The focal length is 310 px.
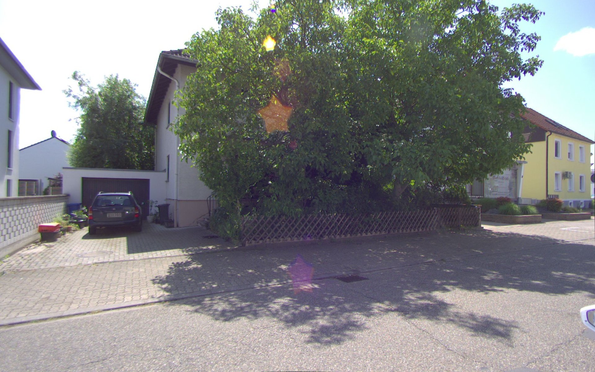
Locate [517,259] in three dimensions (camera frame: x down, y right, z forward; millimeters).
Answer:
(1623, 5168, 7236)

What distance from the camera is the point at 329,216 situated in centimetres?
977

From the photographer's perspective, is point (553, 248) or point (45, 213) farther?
point (45, 213)

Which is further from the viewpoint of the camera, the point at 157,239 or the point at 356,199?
the point at 356,199

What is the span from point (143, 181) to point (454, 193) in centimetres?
1567

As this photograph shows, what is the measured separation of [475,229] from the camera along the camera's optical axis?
1228cm

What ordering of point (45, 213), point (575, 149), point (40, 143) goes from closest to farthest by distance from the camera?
point (45, 213)
point (575, 149)
point (40, 143)

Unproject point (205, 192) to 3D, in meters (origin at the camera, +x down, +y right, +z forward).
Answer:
(0.18, -4.02, 12.98)

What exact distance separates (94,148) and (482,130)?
20.9m

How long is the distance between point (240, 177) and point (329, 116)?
2944mm

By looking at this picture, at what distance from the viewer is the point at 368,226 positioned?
10836 mm

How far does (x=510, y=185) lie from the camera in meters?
24.4

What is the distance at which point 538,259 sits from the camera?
720cm

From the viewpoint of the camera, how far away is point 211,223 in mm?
10397

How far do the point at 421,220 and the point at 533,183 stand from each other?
24311 mm

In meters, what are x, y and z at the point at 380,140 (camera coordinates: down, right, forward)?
(-1.35, 2.36, 8.96)

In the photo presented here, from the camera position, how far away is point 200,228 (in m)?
10.4

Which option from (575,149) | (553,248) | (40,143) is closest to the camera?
(553,248)

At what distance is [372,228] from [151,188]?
1186 centimetres

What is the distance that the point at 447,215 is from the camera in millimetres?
12785

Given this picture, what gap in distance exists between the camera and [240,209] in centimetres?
998

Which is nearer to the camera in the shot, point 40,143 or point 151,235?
point 151,235

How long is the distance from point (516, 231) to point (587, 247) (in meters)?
3.46
